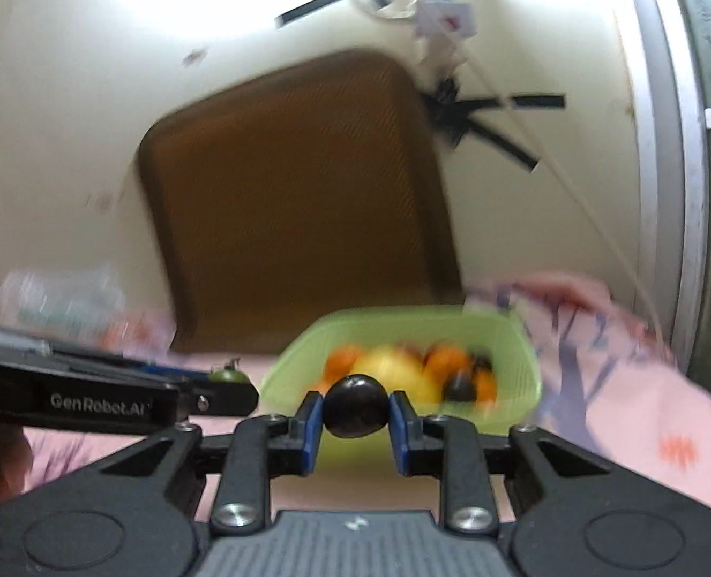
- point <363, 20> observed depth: 407 millimetres
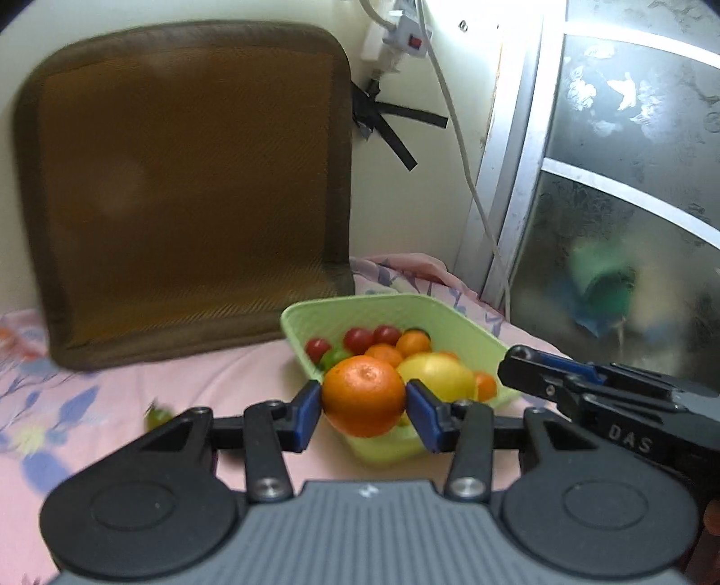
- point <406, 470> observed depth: 215 millimetres
